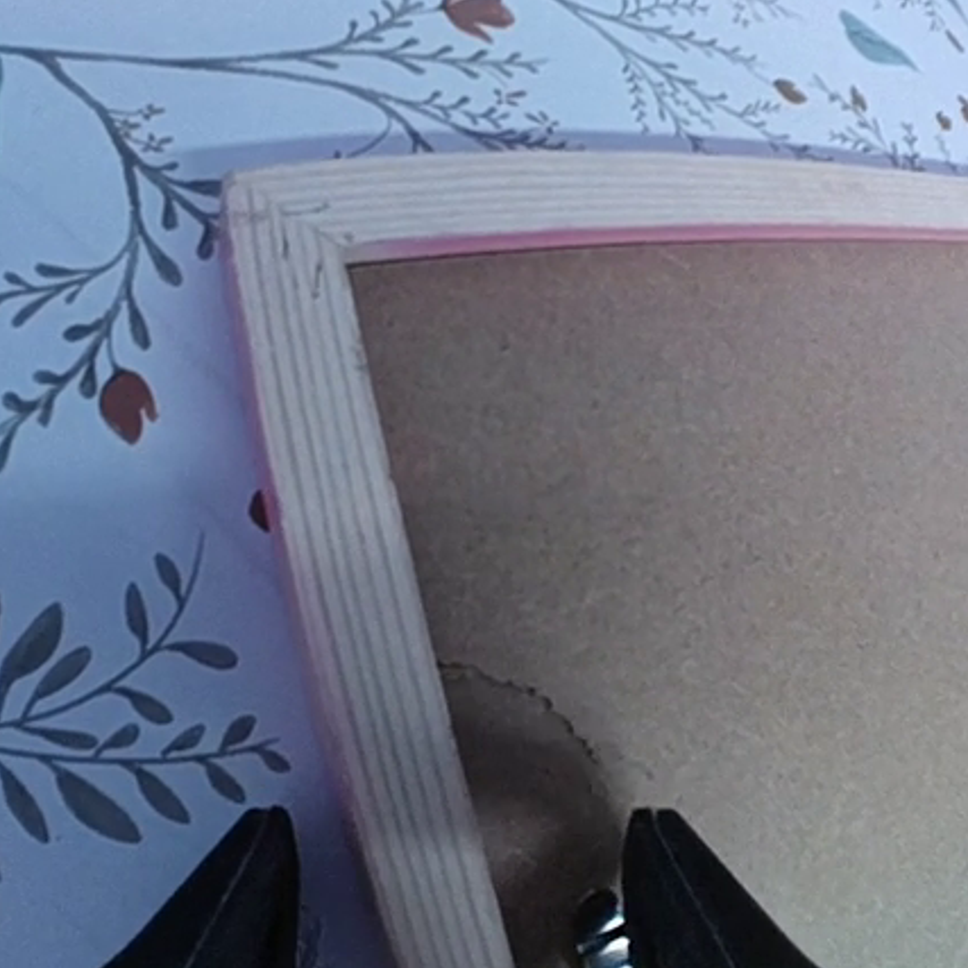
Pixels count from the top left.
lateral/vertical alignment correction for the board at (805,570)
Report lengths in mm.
57 mm to the right and 19 mm up
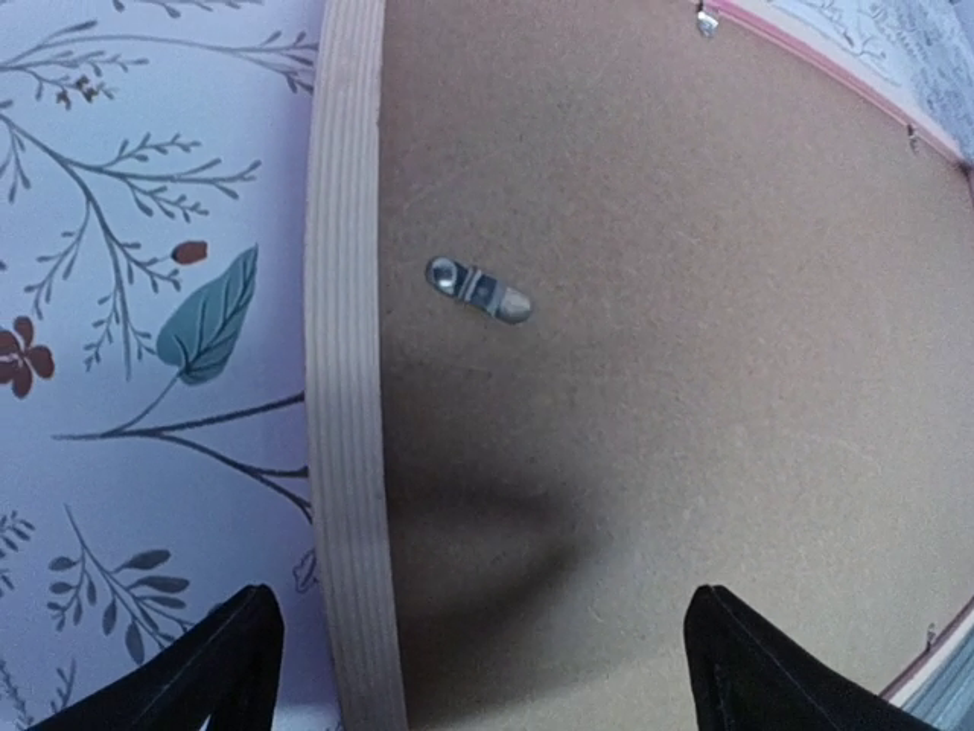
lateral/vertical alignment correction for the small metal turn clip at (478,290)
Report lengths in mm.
1 mm to the left and 49 mm up
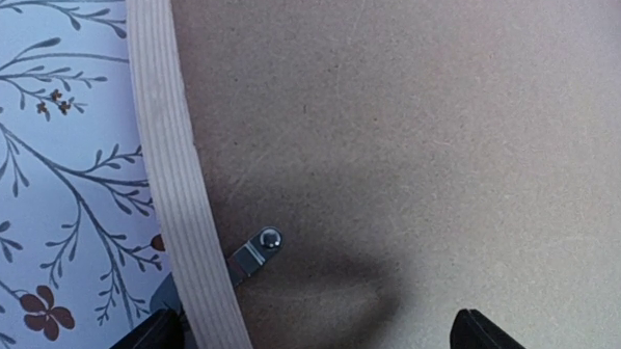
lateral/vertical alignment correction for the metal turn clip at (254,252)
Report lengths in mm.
19 mm to the left and 14 mm up
